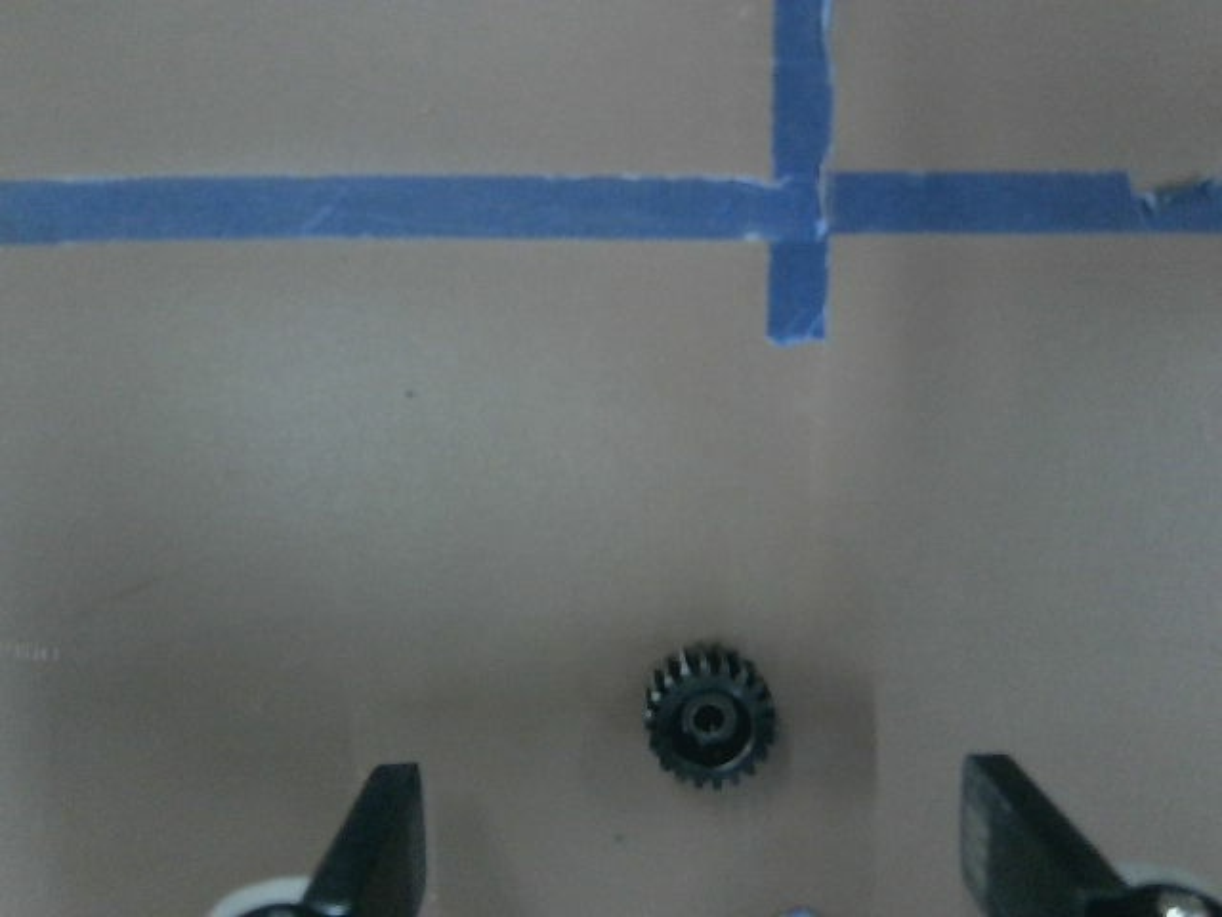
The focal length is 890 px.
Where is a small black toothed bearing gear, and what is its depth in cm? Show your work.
Location: (711, 715)
Edge pixels: (711, 644), (711, 784)
Size in the image = 784 − 644 = 140 px
Actual size ≈ 2.3 cm
Distance = focal length × actual size ÷ size in the image = 890 × 2.3 ÷ 140 = 14.6 cm
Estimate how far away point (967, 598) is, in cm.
15.3
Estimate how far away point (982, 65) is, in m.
0.143
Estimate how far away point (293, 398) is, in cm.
14.7
